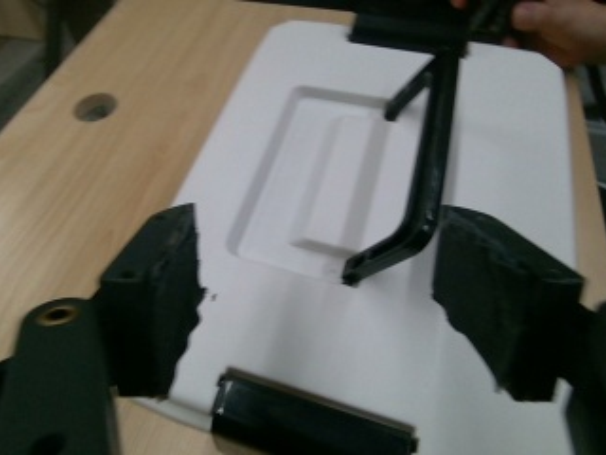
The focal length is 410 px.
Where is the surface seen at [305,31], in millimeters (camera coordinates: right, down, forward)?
(1, -120, 251)

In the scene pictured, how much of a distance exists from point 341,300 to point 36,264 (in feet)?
0.97

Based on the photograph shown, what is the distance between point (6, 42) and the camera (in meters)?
1.64

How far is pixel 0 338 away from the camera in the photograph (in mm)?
298

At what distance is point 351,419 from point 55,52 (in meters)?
1.67

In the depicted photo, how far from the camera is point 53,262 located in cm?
33.5

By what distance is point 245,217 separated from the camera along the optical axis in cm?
18.8

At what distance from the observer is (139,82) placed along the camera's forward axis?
1.547 feet

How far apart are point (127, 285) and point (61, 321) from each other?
12 millimetres

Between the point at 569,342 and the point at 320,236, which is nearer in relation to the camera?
the point at 569,342

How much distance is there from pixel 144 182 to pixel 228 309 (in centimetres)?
26.8

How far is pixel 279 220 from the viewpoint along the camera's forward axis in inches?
7.39

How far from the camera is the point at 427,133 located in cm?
15.2

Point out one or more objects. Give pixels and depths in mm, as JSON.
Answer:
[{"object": "black latch", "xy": [311, 427], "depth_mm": 138}, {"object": "thin black carry handle", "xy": [428, 171], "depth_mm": 143}, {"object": "white plastic storage box", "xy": [387, 332], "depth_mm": 155}]

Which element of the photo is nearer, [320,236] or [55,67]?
[320,236]

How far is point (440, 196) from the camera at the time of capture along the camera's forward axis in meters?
0.14

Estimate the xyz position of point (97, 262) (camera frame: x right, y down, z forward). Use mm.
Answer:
(-174, 30, 336)

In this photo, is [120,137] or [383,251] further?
[120,137]
